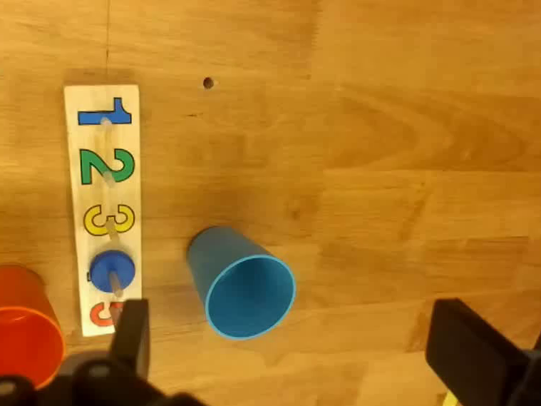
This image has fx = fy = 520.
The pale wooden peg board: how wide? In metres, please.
0.055 metres
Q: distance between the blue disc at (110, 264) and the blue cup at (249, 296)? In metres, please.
0.125 metres
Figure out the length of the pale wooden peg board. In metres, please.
0.215 metres
